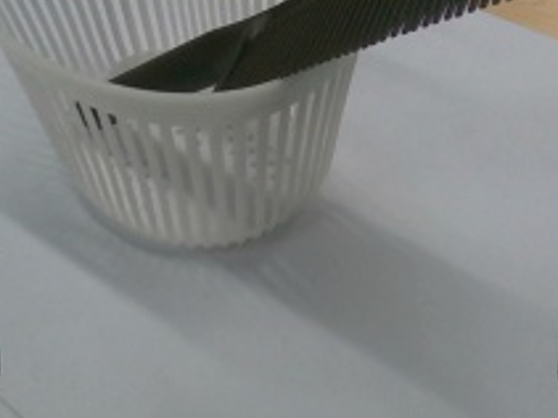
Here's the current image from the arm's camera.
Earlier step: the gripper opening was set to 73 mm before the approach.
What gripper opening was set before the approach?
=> 73 mm
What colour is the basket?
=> The basket is white.
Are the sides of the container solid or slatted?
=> The sides are slatted, with narrow vertical gaps.
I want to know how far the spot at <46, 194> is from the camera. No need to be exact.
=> It's 26 cm away.
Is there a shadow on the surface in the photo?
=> Yes, there is.
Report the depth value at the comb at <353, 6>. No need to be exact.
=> Approximately 16 cm.
